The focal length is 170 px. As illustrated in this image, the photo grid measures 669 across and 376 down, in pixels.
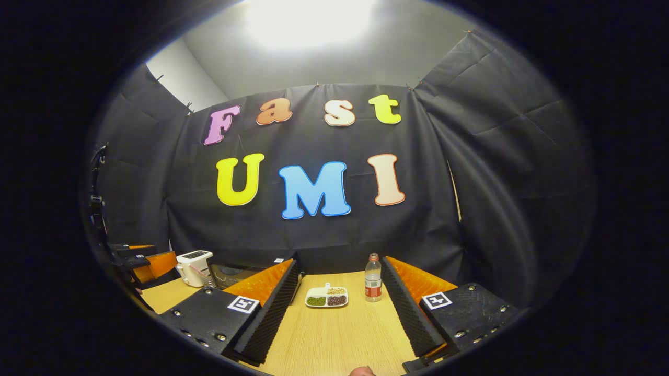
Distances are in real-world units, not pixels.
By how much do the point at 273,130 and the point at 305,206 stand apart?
2.041 feet

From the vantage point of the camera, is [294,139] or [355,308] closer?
[355,308]

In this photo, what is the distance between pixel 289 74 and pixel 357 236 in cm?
278.5

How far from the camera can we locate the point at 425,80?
40.12 inches

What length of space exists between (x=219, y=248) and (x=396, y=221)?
114.0 centimetres

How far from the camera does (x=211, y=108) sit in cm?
102.3

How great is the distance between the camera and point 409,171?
0.988m

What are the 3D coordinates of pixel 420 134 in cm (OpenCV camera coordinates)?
(60.5, -46.0, 101.5)

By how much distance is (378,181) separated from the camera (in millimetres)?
968

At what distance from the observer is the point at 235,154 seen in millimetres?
954

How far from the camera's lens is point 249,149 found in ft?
3.175

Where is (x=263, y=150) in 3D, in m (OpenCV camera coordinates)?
(-0.461, -0.305, 0.971)

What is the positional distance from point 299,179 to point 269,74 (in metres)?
2.473

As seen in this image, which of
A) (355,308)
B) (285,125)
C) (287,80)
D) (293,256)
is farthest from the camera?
(287,80)

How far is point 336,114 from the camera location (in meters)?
1.056

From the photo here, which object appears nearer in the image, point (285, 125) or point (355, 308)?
point (355, 308)

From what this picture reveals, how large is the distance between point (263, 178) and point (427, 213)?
1.042 metres

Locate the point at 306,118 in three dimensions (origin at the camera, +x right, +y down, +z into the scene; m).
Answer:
(-0.204, -0.577, 1.039)

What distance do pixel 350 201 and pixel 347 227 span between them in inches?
6.81

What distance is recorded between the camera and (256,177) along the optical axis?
3.044 ft

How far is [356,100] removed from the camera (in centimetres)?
110.2

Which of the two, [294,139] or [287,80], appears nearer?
[294,139]

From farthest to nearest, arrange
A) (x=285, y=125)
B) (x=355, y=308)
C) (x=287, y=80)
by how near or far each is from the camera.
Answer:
(x=287, y=80), (x=285, y=125), (x=355, y=308)
